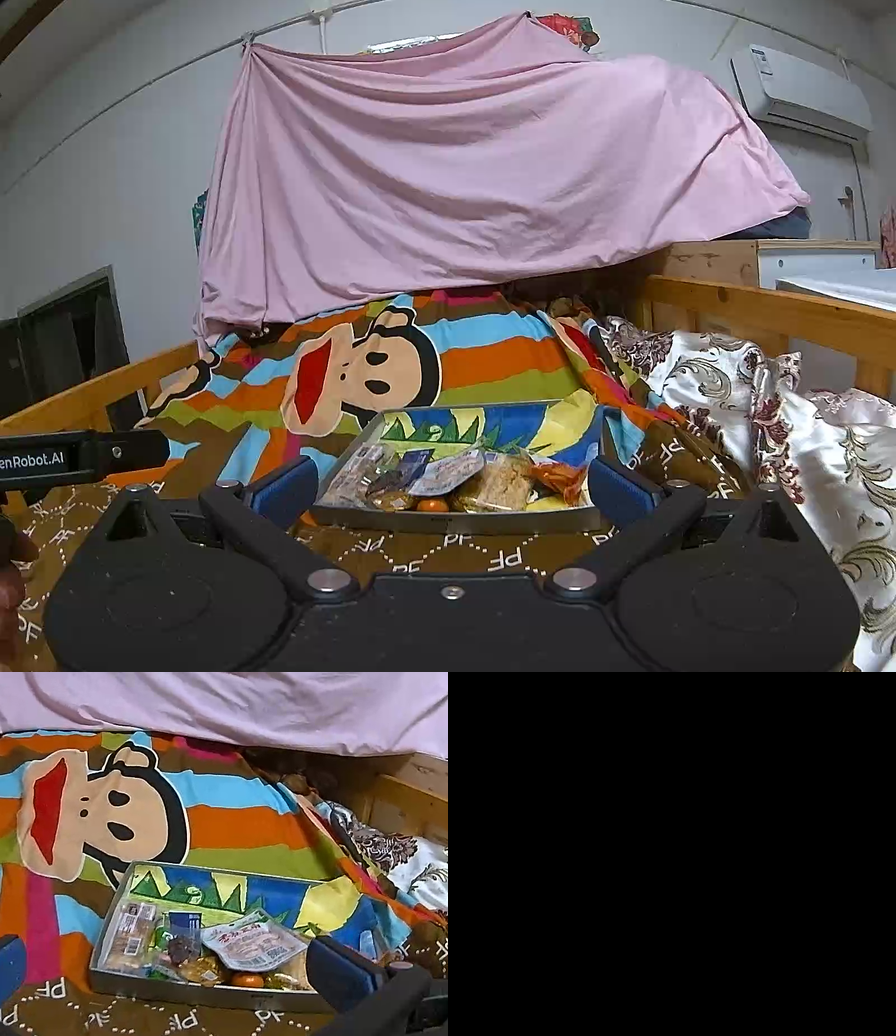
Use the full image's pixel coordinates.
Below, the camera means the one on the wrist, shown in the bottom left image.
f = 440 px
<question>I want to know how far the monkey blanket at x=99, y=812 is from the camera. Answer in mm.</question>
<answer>It's about 699 mm away.</answer>
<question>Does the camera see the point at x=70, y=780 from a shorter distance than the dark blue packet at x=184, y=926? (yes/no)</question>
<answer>No</answer>
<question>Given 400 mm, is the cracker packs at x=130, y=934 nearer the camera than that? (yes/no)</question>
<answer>No</answer>
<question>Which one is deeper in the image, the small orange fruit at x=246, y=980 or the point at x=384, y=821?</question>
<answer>The point at x=384, y=821 is further away.</answer>
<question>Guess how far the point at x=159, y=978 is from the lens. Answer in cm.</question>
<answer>44.5 cm or so.</answer>
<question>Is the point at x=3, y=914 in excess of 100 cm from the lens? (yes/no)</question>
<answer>No</answer>
